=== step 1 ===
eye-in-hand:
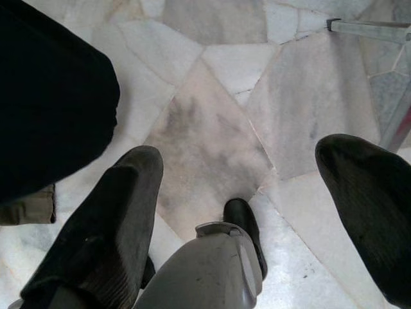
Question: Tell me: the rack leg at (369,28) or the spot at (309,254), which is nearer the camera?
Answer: the rack leg at (369,28)

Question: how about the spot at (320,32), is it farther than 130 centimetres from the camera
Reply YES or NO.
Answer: NO

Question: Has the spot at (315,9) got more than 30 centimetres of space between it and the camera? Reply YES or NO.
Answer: YES

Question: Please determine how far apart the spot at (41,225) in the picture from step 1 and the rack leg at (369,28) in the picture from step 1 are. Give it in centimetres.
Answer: 92.6 centimetres

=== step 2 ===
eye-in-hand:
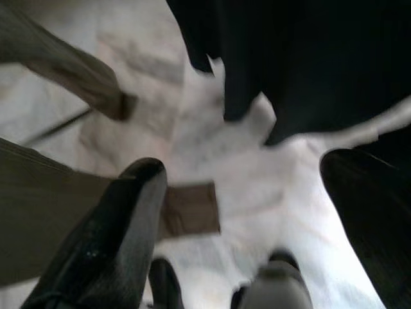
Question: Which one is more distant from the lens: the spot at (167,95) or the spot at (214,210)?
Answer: the spot at (167,95)

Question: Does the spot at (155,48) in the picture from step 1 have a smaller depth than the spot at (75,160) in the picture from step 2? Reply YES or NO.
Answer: YES

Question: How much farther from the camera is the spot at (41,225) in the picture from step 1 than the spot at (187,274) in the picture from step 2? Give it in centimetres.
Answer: 10.7 centimetres

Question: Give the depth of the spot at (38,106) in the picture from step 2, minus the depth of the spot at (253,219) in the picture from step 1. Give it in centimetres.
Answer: 23.1 centimetres

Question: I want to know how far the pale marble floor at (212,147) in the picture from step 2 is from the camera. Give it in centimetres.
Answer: 65.5 centimetres

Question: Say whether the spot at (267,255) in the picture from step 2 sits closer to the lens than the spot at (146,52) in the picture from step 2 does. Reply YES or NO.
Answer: YES

